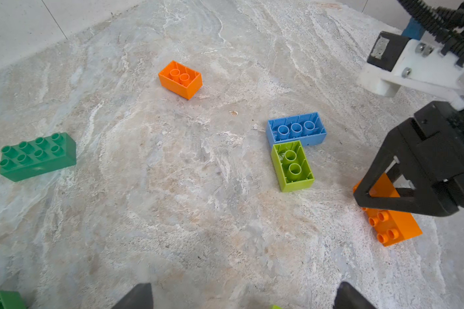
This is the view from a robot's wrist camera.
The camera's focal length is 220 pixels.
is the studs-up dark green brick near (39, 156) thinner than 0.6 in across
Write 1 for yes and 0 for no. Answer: 0
